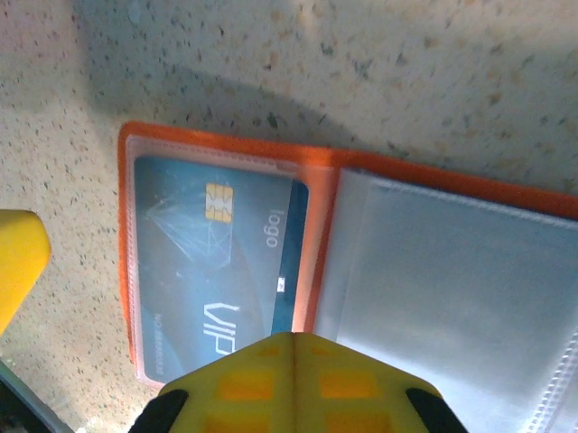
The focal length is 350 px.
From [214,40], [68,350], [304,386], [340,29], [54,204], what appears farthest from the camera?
[68,350]

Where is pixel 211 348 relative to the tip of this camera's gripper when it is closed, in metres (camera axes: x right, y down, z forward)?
(-0.028, 0.009, 0.027)

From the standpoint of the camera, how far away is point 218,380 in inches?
2.68

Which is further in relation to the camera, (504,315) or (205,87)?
(205,87)

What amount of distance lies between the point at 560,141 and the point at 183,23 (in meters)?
0.117

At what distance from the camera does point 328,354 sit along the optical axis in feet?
0.251

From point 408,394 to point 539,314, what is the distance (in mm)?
43

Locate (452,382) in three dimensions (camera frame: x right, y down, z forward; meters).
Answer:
(0.043, 0.043, 0.093)

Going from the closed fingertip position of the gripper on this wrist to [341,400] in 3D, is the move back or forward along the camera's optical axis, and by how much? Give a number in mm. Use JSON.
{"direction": "back", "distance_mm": 33}

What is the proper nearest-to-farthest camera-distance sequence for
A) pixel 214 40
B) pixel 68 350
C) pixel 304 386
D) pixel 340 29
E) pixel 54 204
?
pixel 304 386 < pixel 340 29 < pixel 214 40 < pixel 54 204 < pixel 68 350

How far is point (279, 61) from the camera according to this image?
0.106 metres

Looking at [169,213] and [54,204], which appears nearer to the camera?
[169,213]

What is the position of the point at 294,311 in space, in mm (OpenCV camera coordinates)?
(1, 28, 108)

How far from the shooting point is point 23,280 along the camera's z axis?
8.7 cm

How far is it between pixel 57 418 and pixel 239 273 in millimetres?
271

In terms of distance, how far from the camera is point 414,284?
3.59 inches

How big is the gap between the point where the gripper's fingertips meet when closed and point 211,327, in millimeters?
37

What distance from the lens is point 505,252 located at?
80 millimetres

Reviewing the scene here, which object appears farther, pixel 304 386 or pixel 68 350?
pixel 68 350

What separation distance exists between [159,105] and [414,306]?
115 millimetres

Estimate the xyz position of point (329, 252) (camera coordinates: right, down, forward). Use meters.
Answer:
(0.011, 0.009, 0.102)

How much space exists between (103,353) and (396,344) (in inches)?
7.27

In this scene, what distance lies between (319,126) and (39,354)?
0.919ft

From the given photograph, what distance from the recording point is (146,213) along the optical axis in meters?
0.110

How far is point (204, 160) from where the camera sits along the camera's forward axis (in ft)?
0.328

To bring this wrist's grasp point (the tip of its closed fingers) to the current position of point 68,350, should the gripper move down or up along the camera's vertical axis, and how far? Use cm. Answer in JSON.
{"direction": "down", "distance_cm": 5.2}

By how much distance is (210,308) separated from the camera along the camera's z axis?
0.376 feet
